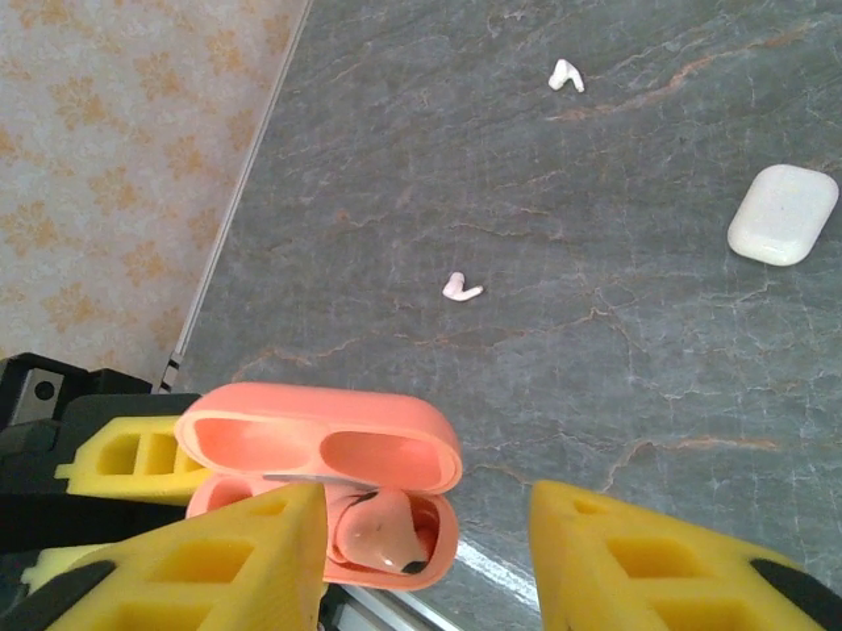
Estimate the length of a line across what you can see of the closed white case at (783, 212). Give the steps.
Physical span ≈ 5.8 cm
Edge pixels: (758, 260), (806, 169)
Span in the image = sqrt((806 - 758)^2 + (260 - 169)^2) = 103 px
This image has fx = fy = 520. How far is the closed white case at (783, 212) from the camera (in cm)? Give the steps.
Distance = focal length * physical span / span in the image = 520 * 5.8 / 103 = 29.3 cm
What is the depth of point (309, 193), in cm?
55.2
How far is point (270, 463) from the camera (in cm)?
11.2
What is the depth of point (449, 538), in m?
0.11
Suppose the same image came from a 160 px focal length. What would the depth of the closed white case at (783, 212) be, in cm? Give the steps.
Distance = focal length * physical span / span in the image = 160 * 5.8 / 103 = 9.0 cm
